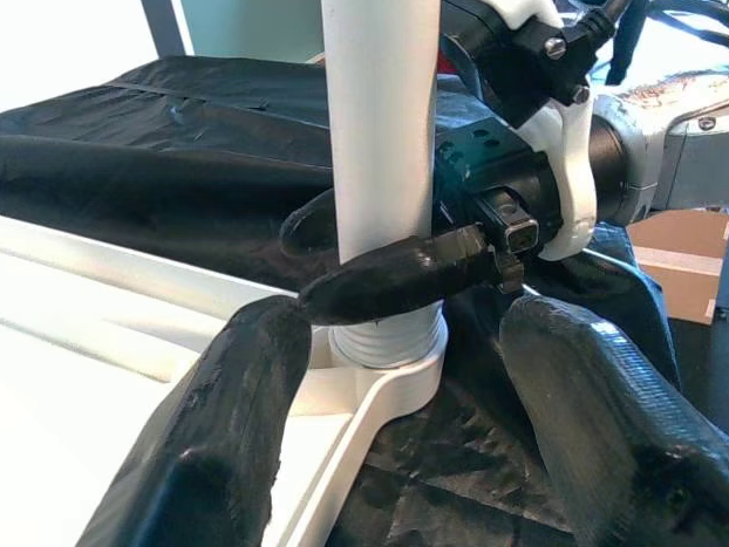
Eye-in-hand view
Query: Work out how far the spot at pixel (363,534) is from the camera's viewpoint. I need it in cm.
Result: Around 17.9 cm
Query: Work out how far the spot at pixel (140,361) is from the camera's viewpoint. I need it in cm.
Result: Around 22.8 cm
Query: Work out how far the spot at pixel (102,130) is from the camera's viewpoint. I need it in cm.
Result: Around 49.0 cm
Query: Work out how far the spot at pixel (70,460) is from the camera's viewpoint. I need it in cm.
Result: Around 19.2 cm
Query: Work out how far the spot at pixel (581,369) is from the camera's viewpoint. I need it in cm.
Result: Around 7.1 cm
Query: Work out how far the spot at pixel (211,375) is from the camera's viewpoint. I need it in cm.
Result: Around 6.8 cm
